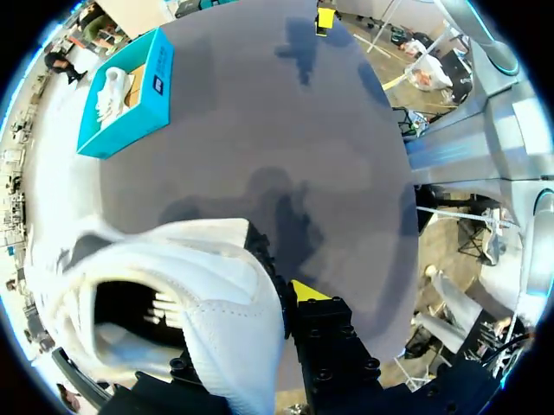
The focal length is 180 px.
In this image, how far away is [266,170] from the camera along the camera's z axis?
1.357ft

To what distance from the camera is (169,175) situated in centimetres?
41.0

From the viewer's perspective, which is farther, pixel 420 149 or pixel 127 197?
pixel 420 149

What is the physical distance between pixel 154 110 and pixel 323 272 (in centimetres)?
58.6

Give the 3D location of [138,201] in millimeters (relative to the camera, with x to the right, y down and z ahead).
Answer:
(-386, -31, 412)

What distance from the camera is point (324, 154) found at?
1.355ft

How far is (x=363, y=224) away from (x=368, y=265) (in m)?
0.115

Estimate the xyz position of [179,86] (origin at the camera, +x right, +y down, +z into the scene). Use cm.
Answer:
(-28.8, -37.8, 39.6)

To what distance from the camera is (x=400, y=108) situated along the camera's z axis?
2.671ft

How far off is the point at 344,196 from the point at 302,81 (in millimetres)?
331

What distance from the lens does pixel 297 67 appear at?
1.309ft

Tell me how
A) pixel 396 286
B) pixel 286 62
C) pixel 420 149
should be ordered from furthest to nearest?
1. pixel 420 149
2. pixel 396 286
3. pixel 286 62

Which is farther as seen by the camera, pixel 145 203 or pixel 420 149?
pixel 420 149

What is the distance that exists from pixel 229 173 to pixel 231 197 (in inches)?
2.25

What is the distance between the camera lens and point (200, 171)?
0.411 m

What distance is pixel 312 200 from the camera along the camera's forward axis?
16.46 inches

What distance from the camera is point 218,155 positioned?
1.345 ft

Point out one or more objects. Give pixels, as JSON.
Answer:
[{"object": "white shoe", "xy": [209, 303]}]
